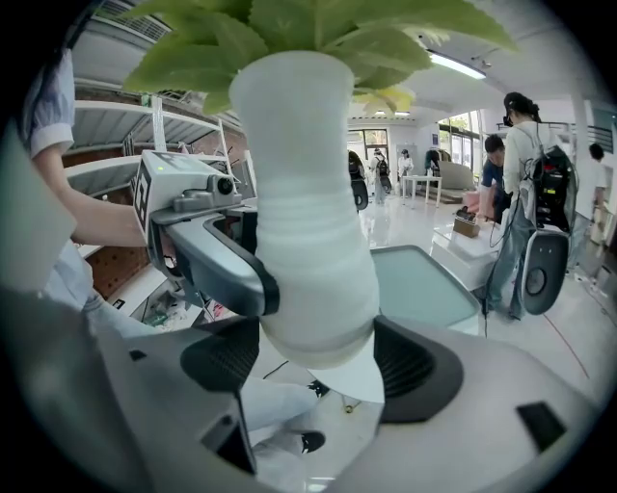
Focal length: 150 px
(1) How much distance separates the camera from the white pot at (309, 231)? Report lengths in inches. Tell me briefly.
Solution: Relative to the camera, the white pot at (309, 231) sits at a depth of 2.4 in.
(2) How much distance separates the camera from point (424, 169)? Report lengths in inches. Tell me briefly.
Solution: Relative to the camera, point (424, 169) sits at a depth of 165.8 in.
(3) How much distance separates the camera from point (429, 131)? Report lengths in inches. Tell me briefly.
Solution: Relative to the camera, point (429, 131) sits at a depth of 140.1 in.
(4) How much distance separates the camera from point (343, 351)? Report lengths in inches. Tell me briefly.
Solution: Relative to the camera, point (343, 351) sits at a depth of 2.8 in.
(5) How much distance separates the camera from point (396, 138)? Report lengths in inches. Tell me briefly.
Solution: Relative to the camera, point (396, 138) sits at a depth of 153.0 in.
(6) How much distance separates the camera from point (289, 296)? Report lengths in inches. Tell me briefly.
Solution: Relative to the camera, point (289, 296) sits at a depth of 2.6 in.
